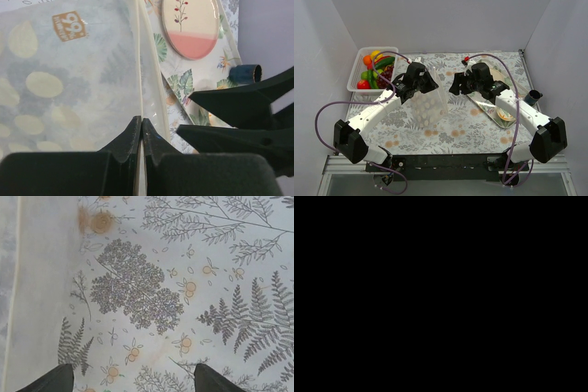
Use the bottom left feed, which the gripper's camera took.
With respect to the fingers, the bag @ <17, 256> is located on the left.
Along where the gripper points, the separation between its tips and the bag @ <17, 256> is 1.7 inches.
